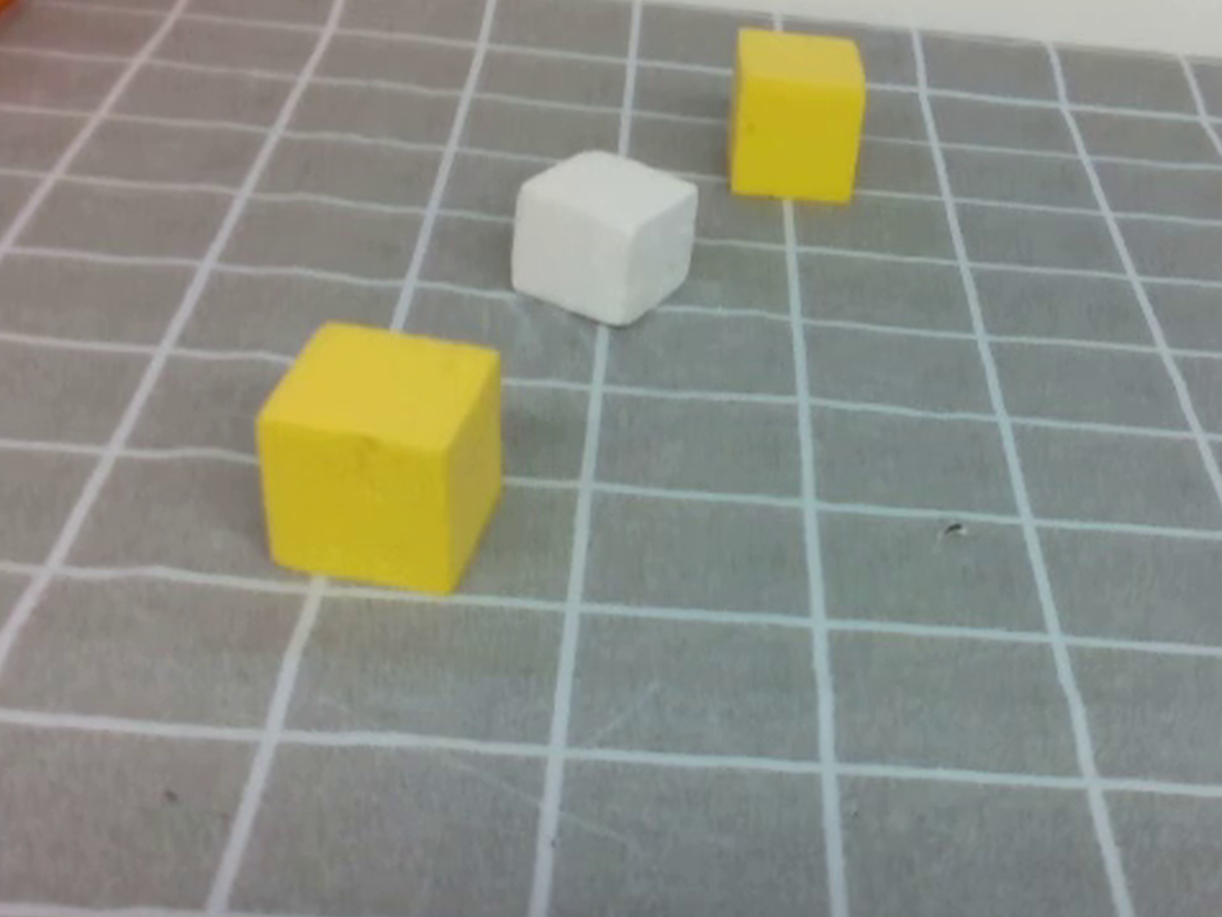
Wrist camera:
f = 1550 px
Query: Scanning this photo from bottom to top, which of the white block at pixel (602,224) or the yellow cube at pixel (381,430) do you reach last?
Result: the white block
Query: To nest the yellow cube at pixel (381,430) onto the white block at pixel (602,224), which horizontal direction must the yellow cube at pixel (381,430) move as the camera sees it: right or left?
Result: right
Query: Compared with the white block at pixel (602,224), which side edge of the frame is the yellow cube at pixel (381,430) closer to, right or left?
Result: left
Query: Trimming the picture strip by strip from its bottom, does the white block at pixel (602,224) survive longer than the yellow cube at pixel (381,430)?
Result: yes
